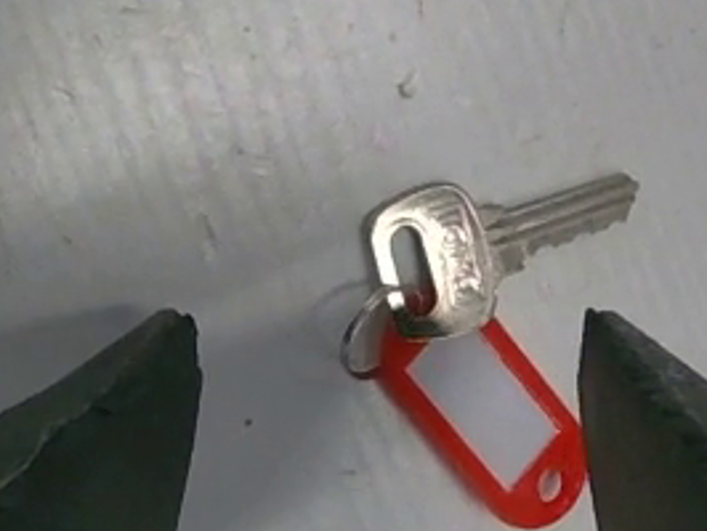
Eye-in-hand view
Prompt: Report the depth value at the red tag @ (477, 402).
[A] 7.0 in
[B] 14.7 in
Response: A

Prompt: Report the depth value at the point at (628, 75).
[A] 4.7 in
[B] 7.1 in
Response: B

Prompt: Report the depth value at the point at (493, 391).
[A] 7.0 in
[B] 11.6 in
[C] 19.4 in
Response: A

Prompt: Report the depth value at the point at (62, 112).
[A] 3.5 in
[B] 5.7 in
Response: B

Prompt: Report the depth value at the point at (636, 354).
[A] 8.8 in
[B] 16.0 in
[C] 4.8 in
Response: C

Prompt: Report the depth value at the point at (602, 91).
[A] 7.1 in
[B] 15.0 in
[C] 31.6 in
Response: A

